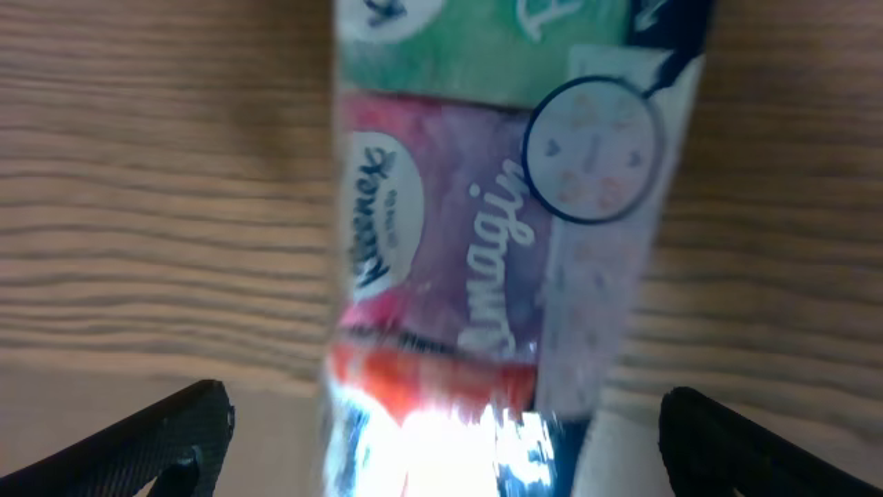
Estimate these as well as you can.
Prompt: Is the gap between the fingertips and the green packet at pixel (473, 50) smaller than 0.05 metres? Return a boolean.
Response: False

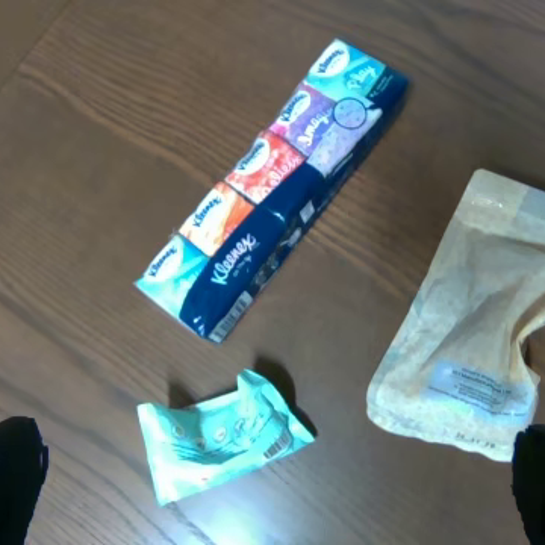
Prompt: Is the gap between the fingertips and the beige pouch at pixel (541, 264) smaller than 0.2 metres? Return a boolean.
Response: False

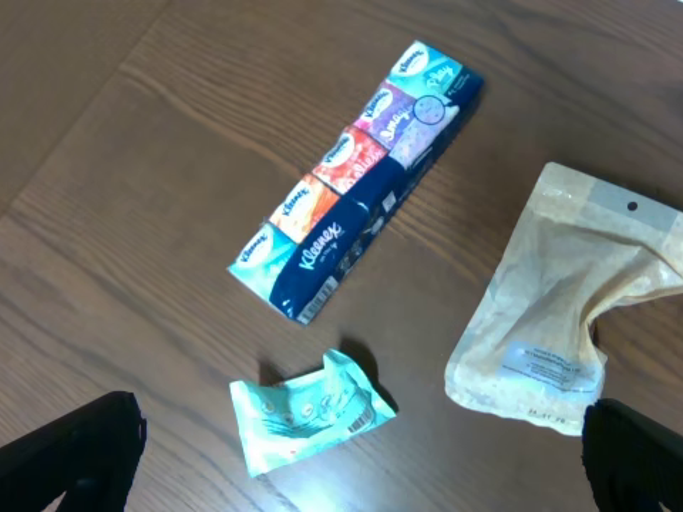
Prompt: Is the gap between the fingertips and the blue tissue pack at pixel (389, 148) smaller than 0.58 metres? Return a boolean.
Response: True

